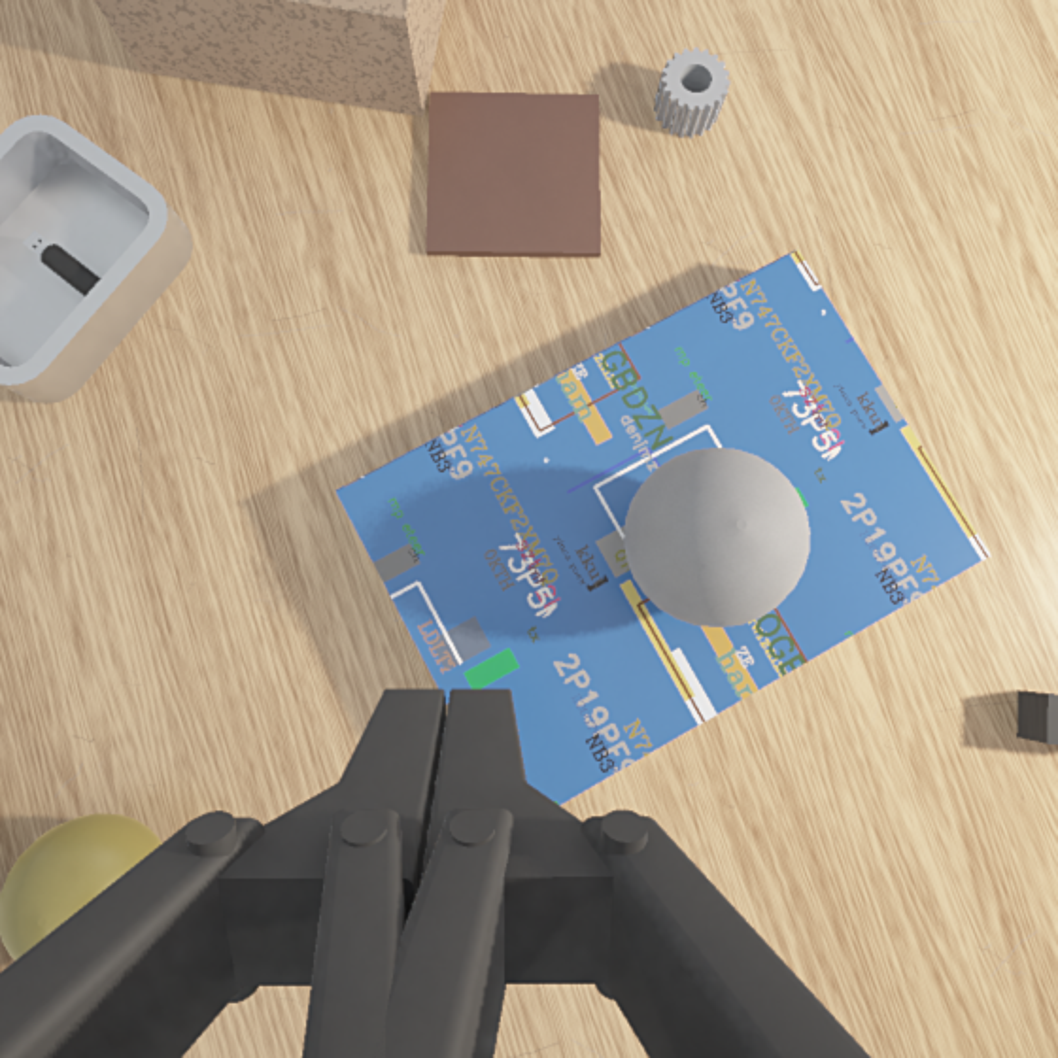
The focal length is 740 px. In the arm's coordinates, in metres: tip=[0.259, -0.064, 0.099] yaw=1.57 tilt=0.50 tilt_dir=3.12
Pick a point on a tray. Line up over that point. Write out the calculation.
Tray: at (93, 231)
Where the gripper would land: (490, 666)
Offset right in the image: about -0.186 m
Offset up in the image: about 0.201 m
Image right, in the arm's axes = (cos(yaw), sin(yaw)) = (cos(1.57), sin(1.57)) = (0.001, 1.000)
Image up, in the arm's axes = (-sin(yaw), cos(yaw)) = (-1.000, 0.001)
Move = offset right * image right + offset up * image up = -0.186 * (0.001, 1.000) + 0.201 * (-1.000, 0.001) = (-0.201, -0.186) m
New position = tip + move = (0.259, -0.064) + (-0.201, -0.186) = (0.058, -0.250) m
Distance to move = sqrt((-0.201)^2 + (-0.186)^2) = 0.274 m
Lined up to begin with (within 0.02 m)? 0.274 >= 0.02, so no
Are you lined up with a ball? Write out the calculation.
Ball: at (716, 537)
Where the gripper would land: (490, 666)
Offset right in the image: about 0.076 m
Offset up in the image: about 0.045 m
Image right, in the arm's axes = (cos(yaw), sin(yaw)) = (cos(1.57), sin(1.57)) = (0.001, 1.000)
Image up, in the arm's axes = (-sin(yaw), cos(yaw)) = (-1.000, 0.001)
Move = offset right * image right + offset up * image up = 0.076 * (0.001, 1.000) + 0.045 * (-1.000, 0.001) = (-0.045, 0.076) m
New position = tip + move = (0.259, -0.064) + (-0.045, 0.076) = (0.214, 0.012) m
Distance to move = sqrt((-0.045)^2 + 0.076^2) = 0.088 m
Lined up (within 0.02 m)? 0.088 >= 0.02, so no
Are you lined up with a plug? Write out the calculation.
Plug: at (63, 263)
Where the gripper would land: (490, 666)
Offset right in the image: about -0.191 m
Offset up in the image: about 0.178 m
Image right, in the arm's axes = (cos(yaw), sin(yaw)) = (cos(1.57), sin(1.57)) = (0.001, 1.000)
Image up, in the arm's axes = (-sin(yaw), cos(yaw)) = (-1.000, 0.001)
Move = offset right * image right + offset up * image up = -0.191 * (0.001, 1.000) + 0.178 * (-1.000, 0.001) = (-0.178, -0.191) m
New position = tip + move = (0.259, -0.064) + (-0.178, -0.191) = (0.081, -0.255) m
Distance to move = sqrt((-0.178)^2 + (-0.191)^2) = 0.261 m
Lined up (within 0.02 m)? 0.261 >= 0.02, so no
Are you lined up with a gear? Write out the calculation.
Gear: at (686, 106)
Where the gripper would land: (490, 666)
Offset right in the image: about 0.091 m
Offset up in the image: about 0.256 m
Image right, in the arm's axes = (cos(yaw), sin(yaw)) = (cos(1.57), sin(1.57)) = (0.001, 1.000)
Image up, in the arm's axes = (-sin(yaw), cos(yaw)) = (-1.000, 0.001)
Move = offset right * image right + offset up * image up = 0.091 * (0.001, 1.000) + 0.256 * (-1.000, 0.001) = (-0.256, 0.091) m
New position = tip + move = (0.259, -0.064) + (-0.256, 0.091) = (0.003, 0.027) m
Distance to move = sqrt((-0.256)^2 + 0.091^2) = 0.272 m
Lined up (within 0.02 m)? 0.272 >= 0.02, so no
